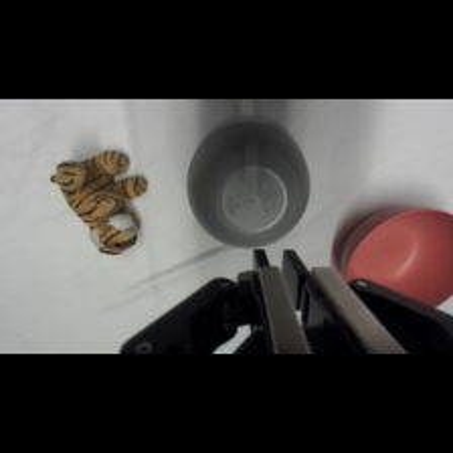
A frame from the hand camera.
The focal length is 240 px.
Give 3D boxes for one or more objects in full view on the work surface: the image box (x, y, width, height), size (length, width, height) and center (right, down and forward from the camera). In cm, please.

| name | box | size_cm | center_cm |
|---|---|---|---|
| gray bowl | [188, 121, 121, 128] | [15.7, 15.6, 6.4] | [3.0, -5.3, 32.7] |
| tiger plush toy | [51, 152, 97, 103] | [12.6, 8.2, 7.4] | [-14.9, -3.0, 32.4] |

